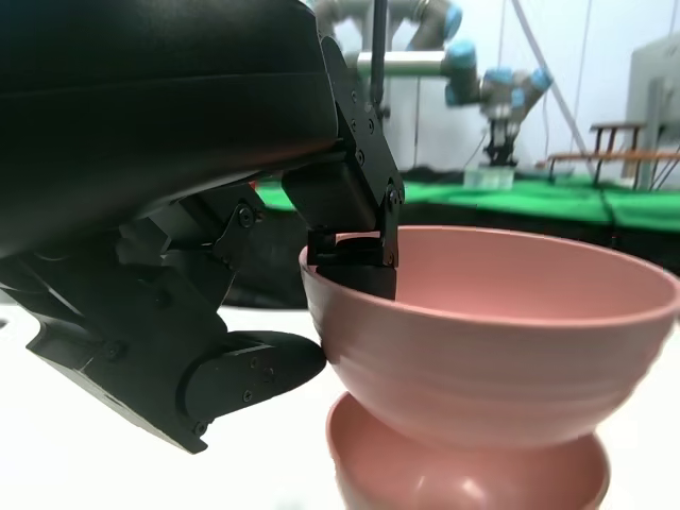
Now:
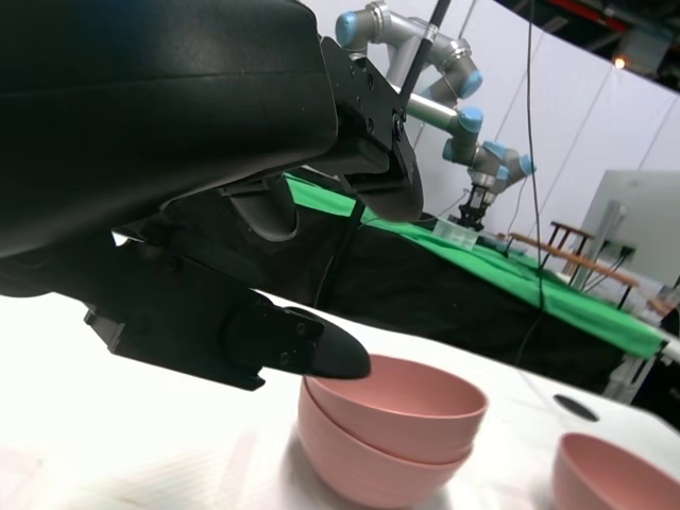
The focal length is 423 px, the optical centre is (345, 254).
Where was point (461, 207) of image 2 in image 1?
[486, 150]
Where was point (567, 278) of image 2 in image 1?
[630, 181]
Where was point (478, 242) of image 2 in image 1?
[516, 179]
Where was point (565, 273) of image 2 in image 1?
[626, 176]
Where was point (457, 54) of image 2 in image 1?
[425, 0]
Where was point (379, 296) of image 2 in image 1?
hidden
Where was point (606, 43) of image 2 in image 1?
out of view
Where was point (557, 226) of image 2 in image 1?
[599, 130]
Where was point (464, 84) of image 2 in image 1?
[445, 23]
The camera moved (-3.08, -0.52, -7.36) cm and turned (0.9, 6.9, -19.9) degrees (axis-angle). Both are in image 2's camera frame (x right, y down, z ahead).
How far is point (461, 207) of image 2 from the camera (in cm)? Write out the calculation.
In image 1: (486, 150)
Lens distortion: small
Corrected for the turn = (486, 150) rotated by (-0.9, -6.9, 19.9) degrees = (456, 204)
Parallax in x = 456 - 461 = -5 px, too small to triangulate
Estimated depth ~ 138.5 cm
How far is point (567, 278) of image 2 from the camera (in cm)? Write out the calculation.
In image 1: (630, 181)
Lens distortion: small
Corrected for the turn = (630, 181) rotated by (-0.9, -6.9, 19.9) degrees = (568, 278)
Parallax in x = 568 - 567 = 1 px, too small to triangulate
Estimated depth ~ 139.4 cm
